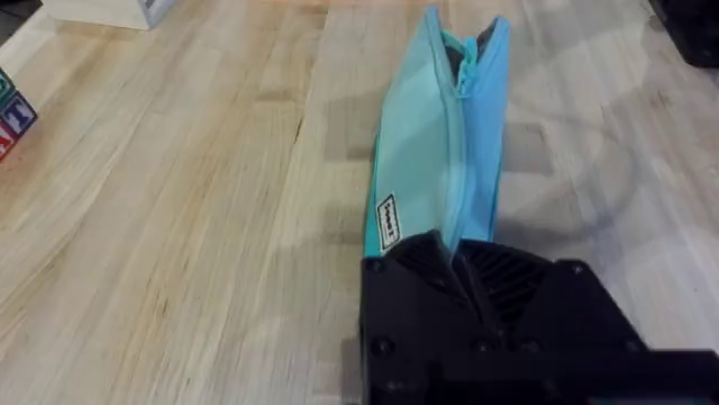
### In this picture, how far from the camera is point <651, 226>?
That's 306 mm.

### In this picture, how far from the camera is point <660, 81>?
That's 407 mm.

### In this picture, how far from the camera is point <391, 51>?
That's 422 mm.

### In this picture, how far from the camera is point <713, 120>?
That's 376 mm.

